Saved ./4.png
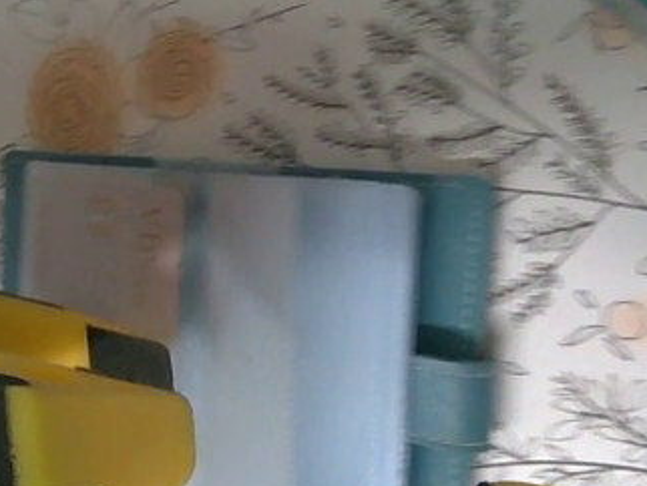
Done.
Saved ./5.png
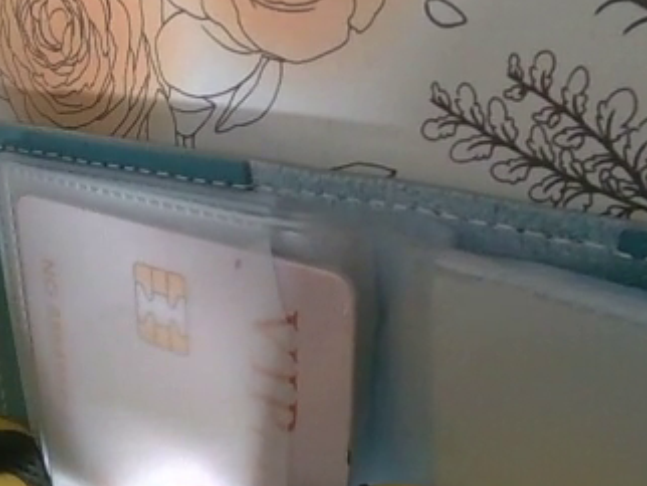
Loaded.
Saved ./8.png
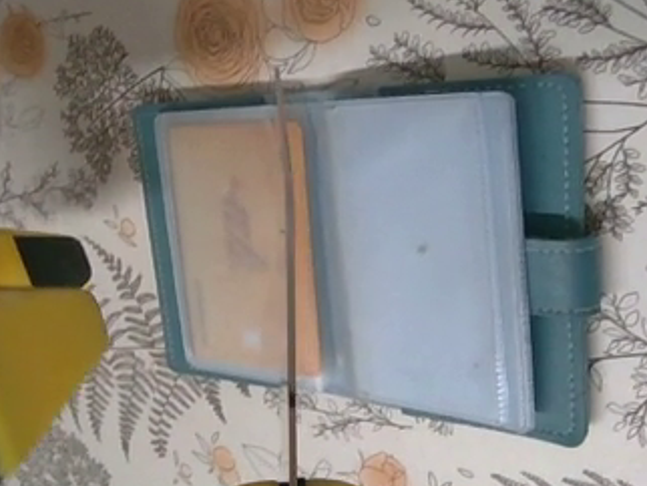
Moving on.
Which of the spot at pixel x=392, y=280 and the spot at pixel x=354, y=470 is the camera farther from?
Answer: the spot at pixel x=354, y=470
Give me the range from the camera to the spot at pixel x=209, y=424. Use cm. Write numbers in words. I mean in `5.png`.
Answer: ten centimetres
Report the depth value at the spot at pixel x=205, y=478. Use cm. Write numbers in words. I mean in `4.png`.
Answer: twenty-two centimetres
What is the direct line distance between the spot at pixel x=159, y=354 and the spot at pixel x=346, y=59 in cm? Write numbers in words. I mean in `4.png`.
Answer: nine centimetres
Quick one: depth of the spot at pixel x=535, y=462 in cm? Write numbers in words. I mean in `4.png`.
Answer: nineteen centimetres
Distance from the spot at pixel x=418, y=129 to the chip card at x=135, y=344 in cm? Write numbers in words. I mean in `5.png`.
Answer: five centimetres
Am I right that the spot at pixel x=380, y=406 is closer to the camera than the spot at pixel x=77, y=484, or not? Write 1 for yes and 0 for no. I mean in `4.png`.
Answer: 0
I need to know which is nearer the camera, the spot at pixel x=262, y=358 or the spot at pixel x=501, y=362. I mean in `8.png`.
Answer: the spot at pixel x=501, y=362
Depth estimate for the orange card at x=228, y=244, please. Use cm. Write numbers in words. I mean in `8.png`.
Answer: twenty-seven centimetres
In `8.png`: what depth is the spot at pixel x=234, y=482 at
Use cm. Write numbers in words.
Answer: thirty-one centimetres
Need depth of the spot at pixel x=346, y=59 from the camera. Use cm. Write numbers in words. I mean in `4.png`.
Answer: twenty centimetres
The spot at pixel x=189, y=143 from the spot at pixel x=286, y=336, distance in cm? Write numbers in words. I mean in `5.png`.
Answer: three centimetres
